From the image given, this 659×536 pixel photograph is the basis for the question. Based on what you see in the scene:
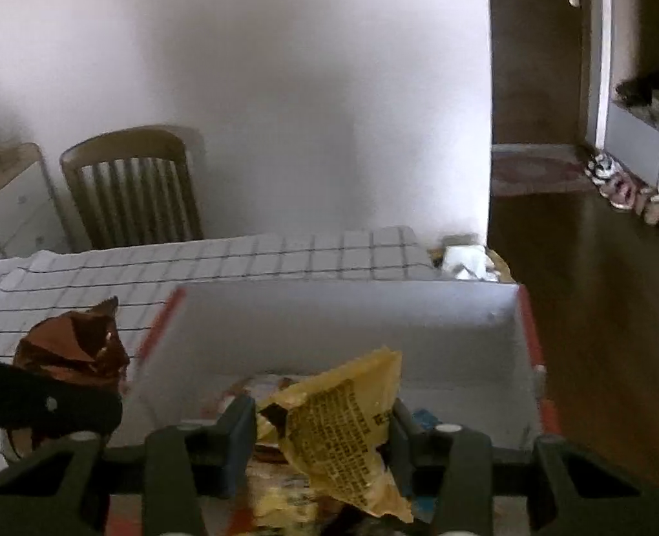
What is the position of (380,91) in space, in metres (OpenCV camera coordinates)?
(0.130, -0.448, 1.160)

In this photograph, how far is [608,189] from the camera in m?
2.23

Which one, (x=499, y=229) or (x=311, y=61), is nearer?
(x=311, y=61)

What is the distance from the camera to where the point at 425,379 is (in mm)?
407

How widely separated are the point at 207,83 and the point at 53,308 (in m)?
0.78

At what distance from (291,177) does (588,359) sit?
108.5 centimetres

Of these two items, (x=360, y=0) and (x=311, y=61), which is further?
(x=311, y=61)

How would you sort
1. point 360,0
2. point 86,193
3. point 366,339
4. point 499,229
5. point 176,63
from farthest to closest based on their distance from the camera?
point 499,229
point 86,193
point 176,63
point 360,0
point 366,339

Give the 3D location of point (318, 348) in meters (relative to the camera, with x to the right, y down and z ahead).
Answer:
(-0.010, 0.069, 0.407)

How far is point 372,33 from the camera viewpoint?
107.8cm

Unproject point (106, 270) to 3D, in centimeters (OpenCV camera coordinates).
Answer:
(-32.0, 0.1, 63.9)

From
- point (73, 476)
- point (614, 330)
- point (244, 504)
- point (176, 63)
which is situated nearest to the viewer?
point (73, 476)

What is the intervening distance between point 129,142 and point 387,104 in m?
0.68

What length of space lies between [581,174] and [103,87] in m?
2.44

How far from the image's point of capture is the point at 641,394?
1217mm

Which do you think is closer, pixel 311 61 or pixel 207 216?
pixel 311 61

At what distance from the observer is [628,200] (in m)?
2.12

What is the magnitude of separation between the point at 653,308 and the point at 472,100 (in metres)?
1.09

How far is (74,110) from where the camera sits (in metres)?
1.18

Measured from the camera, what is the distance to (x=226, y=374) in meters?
0.44

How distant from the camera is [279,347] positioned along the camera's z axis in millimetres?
412

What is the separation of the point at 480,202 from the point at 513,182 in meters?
1.26

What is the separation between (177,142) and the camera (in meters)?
1.11
